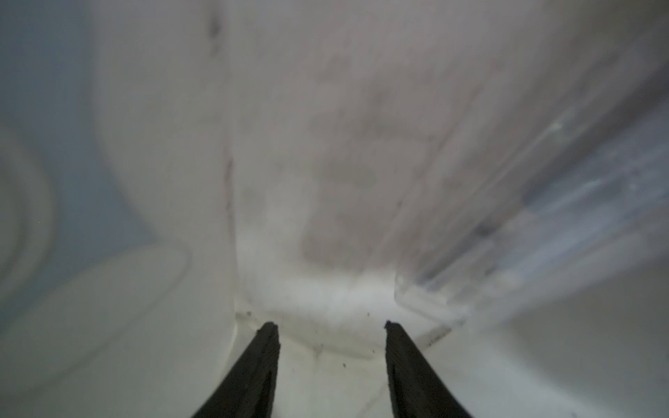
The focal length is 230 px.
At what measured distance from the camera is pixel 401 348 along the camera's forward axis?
0.079 m

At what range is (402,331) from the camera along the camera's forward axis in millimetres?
88

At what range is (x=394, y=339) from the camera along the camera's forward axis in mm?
86

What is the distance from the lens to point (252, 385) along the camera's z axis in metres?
0.068

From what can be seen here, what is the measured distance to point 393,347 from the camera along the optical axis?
8.5cm

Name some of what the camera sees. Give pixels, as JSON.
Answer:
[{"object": "blurred clear case", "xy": [506, 235]}]

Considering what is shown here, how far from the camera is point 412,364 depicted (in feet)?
0.234

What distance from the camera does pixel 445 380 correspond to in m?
0.164
